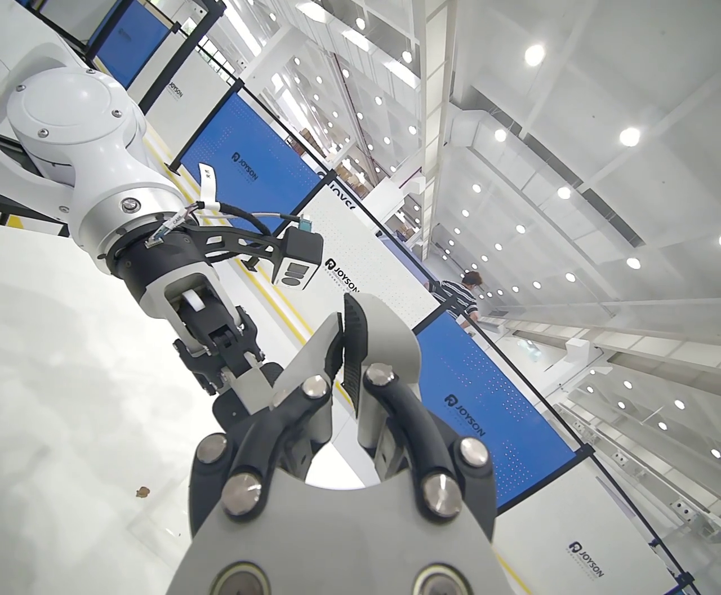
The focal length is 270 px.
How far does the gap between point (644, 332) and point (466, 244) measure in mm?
2909

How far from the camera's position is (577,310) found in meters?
4.286

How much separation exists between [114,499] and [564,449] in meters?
1.667

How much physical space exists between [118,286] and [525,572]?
6.974 feet

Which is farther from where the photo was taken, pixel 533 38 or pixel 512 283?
pixel 512 283

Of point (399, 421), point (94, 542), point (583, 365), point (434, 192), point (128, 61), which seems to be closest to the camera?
point (399, 421)

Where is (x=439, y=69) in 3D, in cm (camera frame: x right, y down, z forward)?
(89.4, -230.4, 290.5)

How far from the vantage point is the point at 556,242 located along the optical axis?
12.069 feet

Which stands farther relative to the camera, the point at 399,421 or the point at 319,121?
the point at 319,121

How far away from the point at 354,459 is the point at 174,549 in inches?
61.75

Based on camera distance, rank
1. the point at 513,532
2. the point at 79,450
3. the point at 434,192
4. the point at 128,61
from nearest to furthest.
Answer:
1. the point at 79,450
2. the point at 513,532
3. the point at 128,61
4. the point at 434,192

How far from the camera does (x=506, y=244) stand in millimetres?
4697

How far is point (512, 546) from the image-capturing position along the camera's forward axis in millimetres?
1278

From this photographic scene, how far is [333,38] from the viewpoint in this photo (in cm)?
353.5

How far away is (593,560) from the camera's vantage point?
114.3 cm

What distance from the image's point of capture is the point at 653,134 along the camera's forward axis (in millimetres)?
1994

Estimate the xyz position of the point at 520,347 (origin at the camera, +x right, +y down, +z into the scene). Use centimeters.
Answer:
(291.0, 114.8, 480.9)

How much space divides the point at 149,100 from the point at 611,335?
5.159m

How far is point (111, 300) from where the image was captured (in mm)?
406

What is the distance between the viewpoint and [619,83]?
1.968 metres

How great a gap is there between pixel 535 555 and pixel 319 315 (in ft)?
5.433

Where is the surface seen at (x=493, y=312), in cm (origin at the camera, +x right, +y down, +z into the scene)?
(273.6, 58.6, 547.7)
